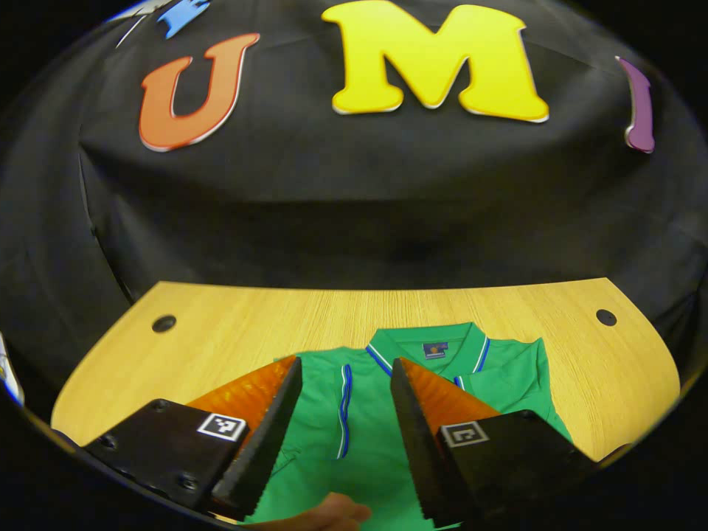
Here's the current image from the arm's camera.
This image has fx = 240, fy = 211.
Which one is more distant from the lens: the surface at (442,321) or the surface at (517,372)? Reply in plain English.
The surface at (442,321) is farther.
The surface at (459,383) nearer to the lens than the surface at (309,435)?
no
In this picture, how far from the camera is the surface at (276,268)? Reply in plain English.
0.449 meters, roughly.
